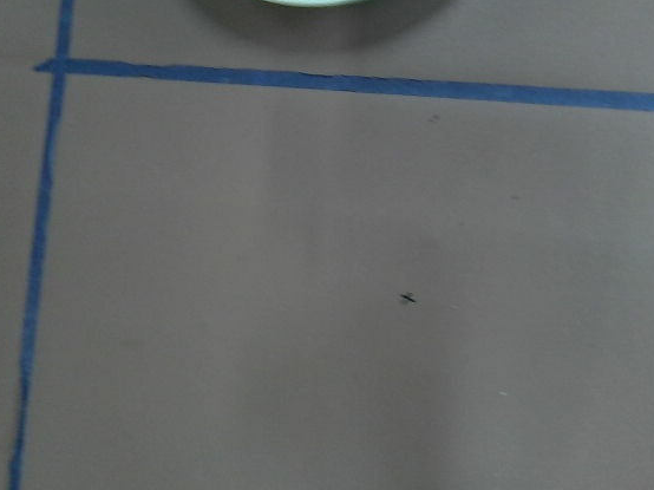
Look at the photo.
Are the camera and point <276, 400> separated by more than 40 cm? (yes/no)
No
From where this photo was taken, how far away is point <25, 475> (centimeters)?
36.2 cm
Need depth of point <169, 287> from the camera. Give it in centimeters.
34.8 cm
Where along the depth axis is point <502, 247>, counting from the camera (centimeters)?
31.5 cm
